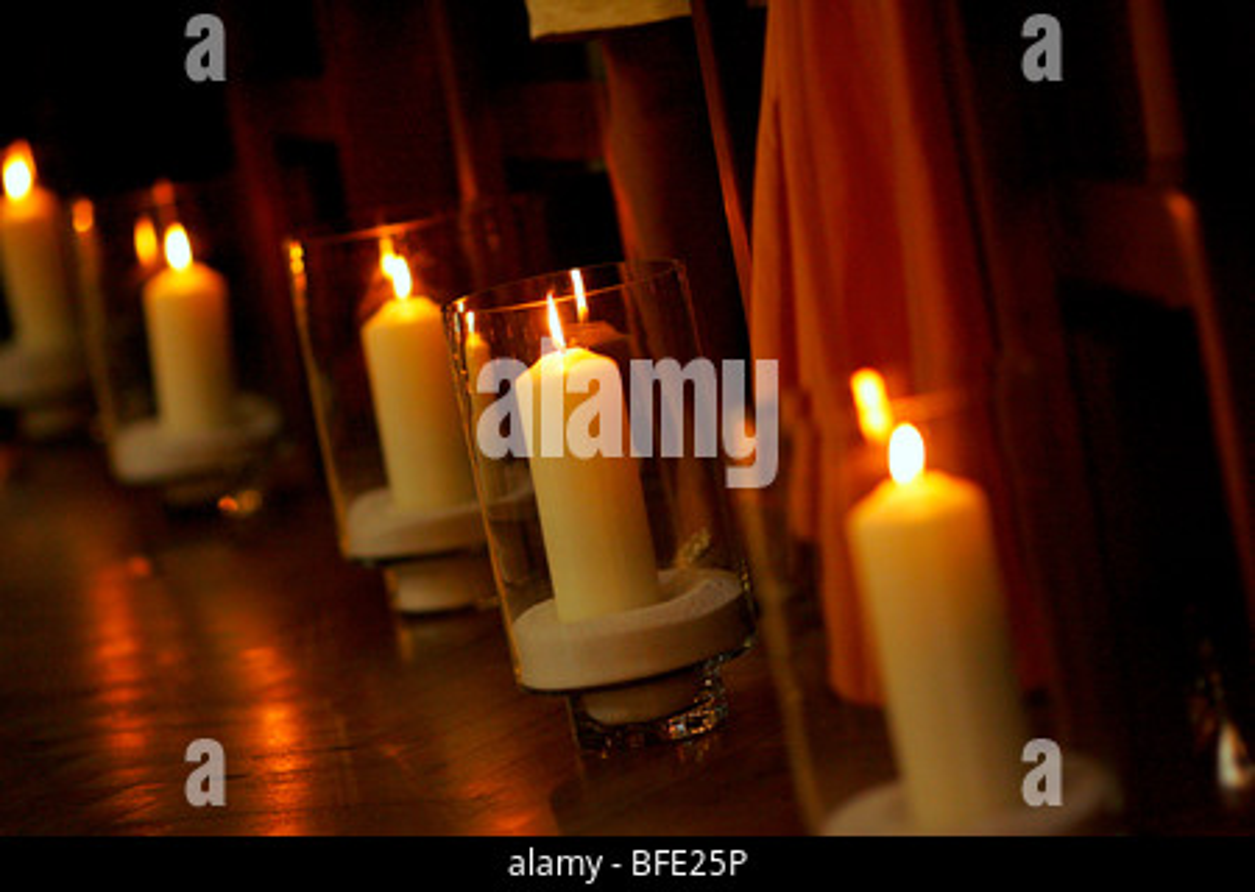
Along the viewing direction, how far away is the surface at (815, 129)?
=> 165 cm
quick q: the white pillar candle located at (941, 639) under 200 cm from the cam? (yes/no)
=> Yes
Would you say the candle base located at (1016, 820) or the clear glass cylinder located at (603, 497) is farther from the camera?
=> The clear glass cylinder
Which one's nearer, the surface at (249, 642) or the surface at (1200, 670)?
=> The surface at (1200, 670)
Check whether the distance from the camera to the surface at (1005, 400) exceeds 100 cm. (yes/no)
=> Yes
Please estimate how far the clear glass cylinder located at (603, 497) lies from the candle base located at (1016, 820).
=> 39 cm
